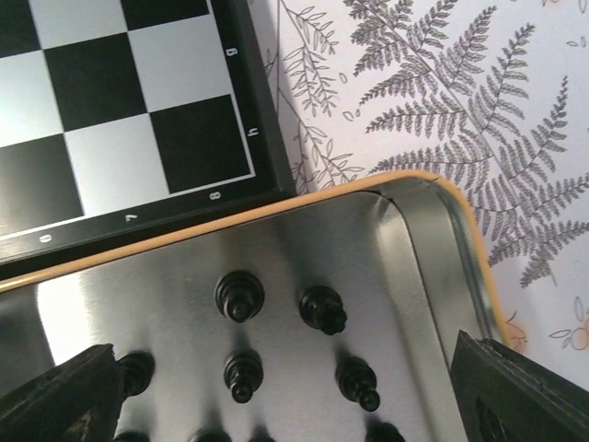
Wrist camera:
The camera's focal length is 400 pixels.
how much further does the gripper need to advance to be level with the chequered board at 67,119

2.9 inches from the fingertips.

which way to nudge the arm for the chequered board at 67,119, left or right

Left, judging by the image.

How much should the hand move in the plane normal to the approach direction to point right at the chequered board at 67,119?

You'd move 3.4 inches to the left and 1.8 inches up.

